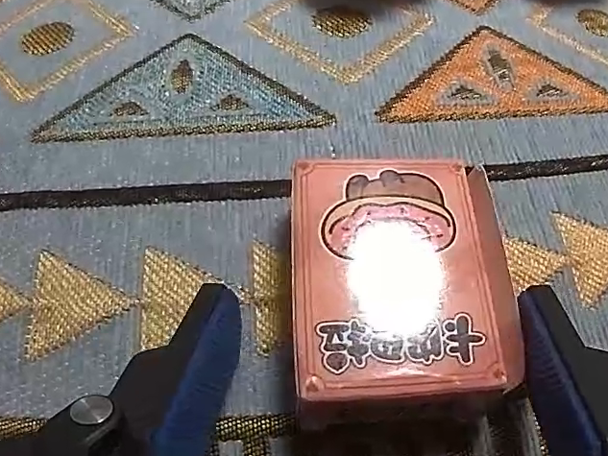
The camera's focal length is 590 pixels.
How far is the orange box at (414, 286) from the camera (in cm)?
11.7
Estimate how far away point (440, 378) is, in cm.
10.1
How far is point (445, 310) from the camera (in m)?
0.109
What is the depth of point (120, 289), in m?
0.125
